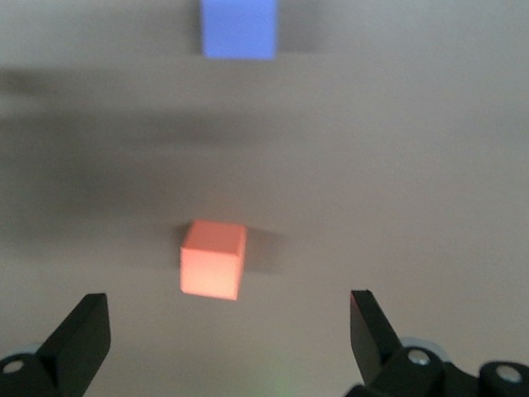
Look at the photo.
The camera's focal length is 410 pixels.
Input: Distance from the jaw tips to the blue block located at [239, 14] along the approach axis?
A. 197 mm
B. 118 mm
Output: A. 197 mm
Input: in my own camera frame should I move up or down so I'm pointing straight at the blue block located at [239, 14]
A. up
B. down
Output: A. up
